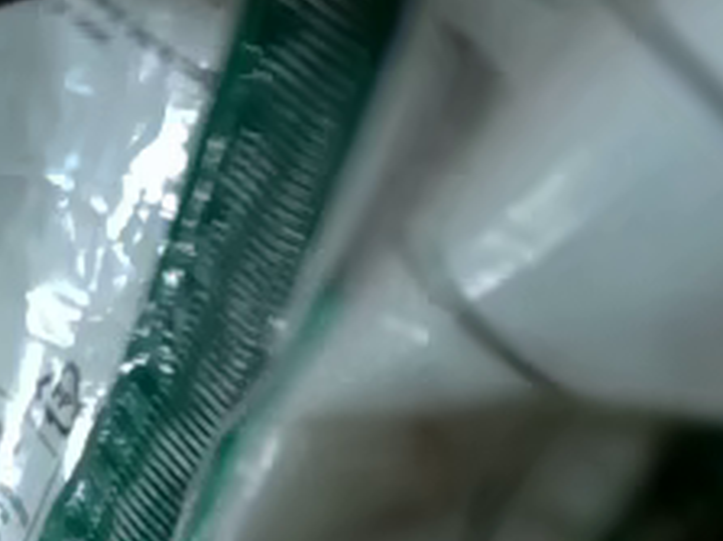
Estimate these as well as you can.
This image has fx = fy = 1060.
Q1. Could you estimate how far the packet near column 59, row 306 is from the camera in m?
A1. 0.110 m.

Q2. Point column 105, row 299 — depth in m?
A2. 0.106 m.

Q3. How far is the packet near column 59, row 306 to point column 166, row 228 in m?
A3. 0.019 m.

Q4. Judging from the image, how far is point column 89, row 8 from point column 115, row 30 in m?
A4. 0.005 m.

Q5. In terms of distance from the camera, does point column 24, row 413 exceed point column 442, row 79? Return a boolean.
A5. True

Q6. Estimate depth: point column 166, row 228. I need it in m.
A6. 0.100 m.

